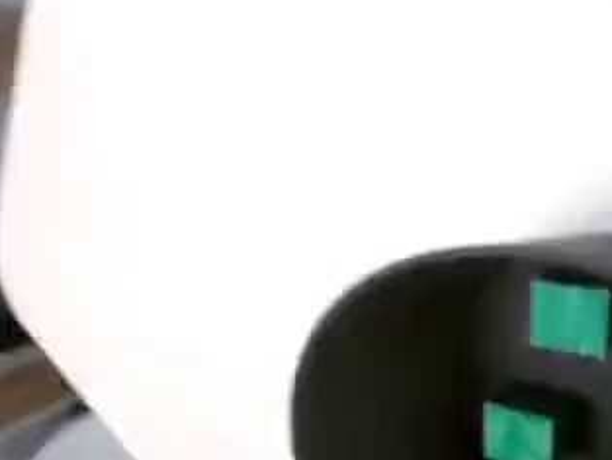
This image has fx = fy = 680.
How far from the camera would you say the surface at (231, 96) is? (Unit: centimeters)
About 28.7 centimeters

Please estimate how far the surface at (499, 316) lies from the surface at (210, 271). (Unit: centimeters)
About 12.3 centimeters

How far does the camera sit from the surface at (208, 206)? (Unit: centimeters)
About 30.6 centimeters

